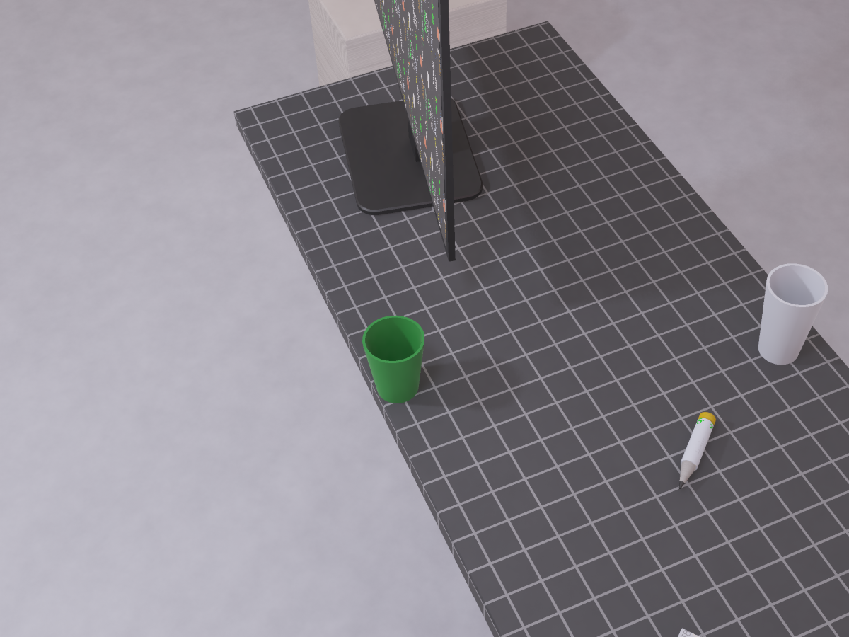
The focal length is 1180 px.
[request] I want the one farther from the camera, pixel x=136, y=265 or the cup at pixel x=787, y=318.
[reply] pixel x=136, y=265
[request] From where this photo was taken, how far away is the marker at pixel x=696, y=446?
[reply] 1.27 m
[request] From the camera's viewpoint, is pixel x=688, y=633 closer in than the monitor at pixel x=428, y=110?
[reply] yep
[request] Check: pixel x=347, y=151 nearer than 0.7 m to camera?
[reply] nope
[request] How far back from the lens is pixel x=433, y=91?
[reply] 1.24 m
